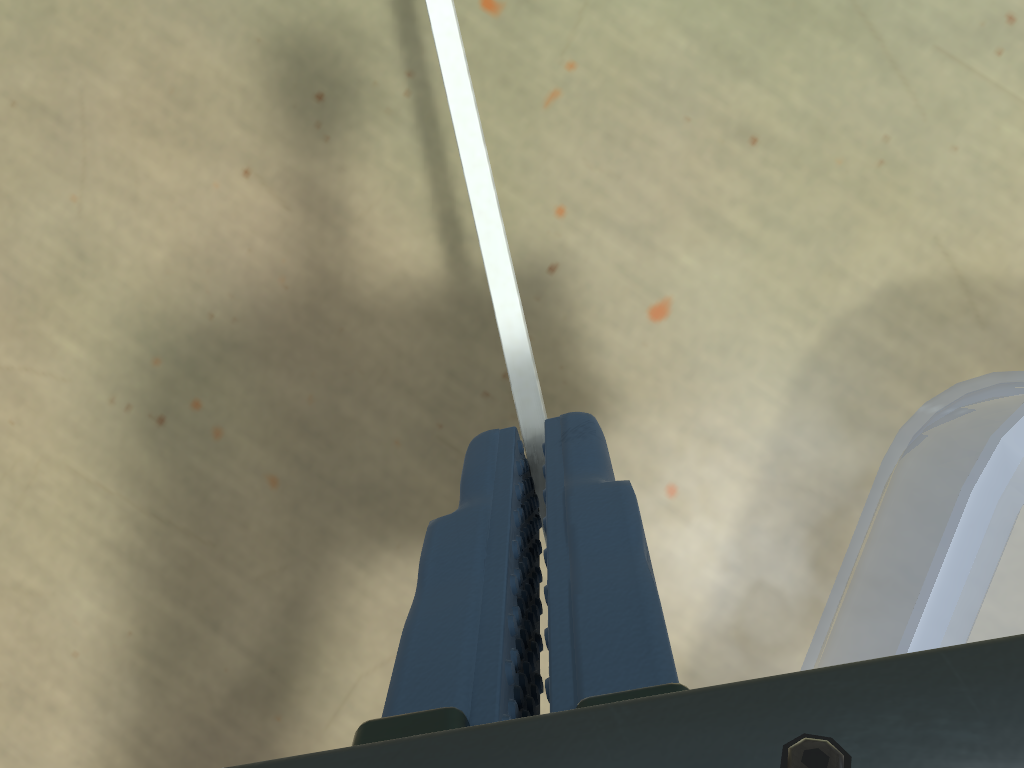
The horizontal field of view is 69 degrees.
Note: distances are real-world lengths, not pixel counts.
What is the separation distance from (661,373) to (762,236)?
2.00 inches

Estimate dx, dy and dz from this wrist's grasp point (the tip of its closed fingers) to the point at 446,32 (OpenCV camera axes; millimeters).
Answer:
(-20, -90, 6)

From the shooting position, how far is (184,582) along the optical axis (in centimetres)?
24.4

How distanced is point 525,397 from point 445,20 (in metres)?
0.08

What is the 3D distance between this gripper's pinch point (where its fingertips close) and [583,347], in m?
0.08

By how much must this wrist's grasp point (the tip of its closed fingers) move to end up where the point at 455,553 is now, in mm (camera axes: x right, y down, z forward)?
(-14, 9, -41)

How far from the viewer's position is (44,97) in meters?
0.24

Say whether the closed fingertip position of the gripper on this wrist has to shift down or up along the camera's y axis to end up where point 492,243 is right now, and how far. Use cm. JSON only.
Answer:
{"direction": "up", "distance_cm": 4.5}

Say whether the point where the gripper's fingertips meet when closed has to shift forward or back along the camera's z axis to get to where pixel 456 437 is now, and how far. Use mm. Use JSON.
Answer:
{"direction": "forward", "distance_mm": 83}

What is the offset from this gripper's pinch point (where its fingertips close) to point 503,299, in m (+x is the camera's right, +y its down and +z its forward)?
(-0.008, -0.034, 0.002)

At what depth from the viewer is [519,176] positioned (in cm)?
22.9

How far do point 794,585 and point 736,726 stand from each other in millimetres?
187

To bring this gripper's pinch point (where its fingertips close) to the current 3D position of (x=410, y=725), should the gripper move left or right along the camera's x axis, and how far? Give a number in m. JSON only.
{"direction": "left", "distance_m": 0.017}

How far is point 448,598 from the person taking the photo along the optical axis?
0.10m

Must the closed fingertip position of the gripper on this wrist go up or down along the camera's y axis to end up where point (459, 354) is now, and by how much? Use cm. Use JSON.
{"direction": "up", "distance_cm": 2.5}

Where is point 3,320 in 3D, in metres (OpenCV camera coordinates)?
(-0.168, -0.021, 0.245)

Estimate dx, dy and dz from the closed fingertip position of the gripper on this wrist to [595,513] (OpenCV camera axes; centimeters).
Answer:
(0.6, 0.3, -4.1)

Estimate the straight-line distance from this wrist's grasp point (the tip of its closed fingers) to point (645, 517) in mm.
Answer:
90

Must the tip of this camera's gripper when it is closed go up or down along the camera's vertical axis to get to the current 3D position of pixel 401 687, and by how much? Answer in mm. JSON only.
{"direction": "down", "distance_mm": 20}

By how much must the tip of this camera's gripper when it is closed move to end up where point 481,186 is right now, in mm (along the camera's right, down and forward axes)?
(-12, -57, 3)
